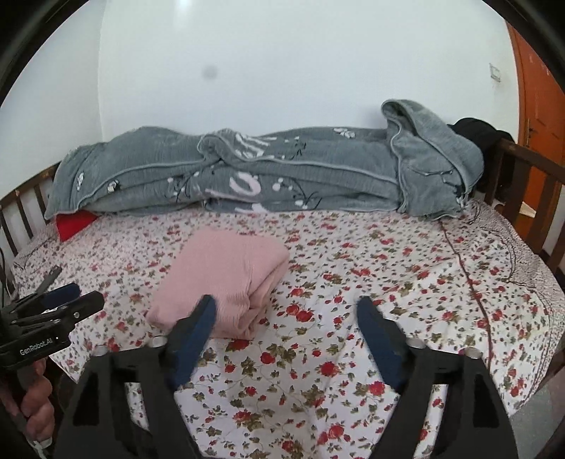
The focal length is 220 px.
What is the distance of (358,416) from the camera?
18.7 centimetres

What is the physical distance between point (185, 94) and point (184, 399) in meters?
1.078

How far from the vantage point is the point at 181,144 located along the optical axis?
66.0 centimetres

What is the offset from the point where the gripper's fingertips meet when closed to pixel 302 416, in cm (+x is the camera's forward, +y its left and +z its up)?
(6.9, -1.8, -17.4)

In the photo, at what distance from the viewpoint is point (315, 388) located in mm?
216

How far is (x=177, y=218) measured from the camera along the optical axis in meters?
0.652

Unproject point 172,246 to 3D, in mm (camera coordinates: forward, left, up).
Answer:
(509, 294, -15)

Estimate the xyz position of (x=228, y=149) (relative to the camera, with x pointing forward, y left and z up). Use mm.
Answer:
(629, 184, 285)

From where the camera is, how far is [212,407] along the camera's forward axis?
20.6 cm

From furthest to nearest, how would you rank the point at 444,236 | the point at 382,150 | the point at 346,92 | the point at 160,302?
the point at 346,92 > the point at 382,150 > the point at 444,236 > the point at 160,302

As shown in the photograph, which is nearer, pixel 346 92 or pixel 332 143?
pixel 332 143

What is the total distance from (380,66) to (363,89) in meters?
0.147

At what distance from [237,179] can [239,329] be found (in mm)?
468

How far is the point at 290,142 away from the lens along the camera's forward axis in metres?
0.708

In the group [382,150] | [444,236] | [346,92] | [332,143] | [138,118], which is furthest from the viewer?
[138,118]

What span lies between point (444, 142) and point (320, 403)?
69.0cm

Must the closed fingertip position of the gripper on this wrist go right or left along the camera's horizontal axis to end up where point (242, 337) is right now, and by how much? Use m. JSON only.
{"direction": "left", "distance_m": 0.061}

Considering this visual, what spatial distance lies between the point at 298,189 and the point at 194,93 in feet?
2.273

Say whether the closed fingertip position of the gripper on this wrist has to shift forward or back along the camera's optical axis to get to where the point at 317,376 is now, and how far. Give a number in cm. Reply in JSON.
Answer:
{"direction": "forward", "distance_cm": 9.9}

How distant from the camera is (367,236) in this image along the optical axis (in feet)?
1.644

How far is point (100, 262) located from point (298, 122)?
88.0 cm

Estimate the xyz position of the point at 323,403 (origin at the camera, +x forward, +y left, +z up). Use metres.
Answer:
(0.195, -0.042, -0.187)

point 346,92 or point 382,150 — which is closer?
point 382,150

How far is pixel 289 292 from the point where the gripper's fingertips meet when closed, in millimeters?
226

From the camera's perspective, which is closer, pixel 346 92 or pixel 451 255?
pixel 451 255

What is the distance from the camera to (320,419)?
0.595 ft

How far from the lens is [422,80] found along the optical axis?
63.1cm
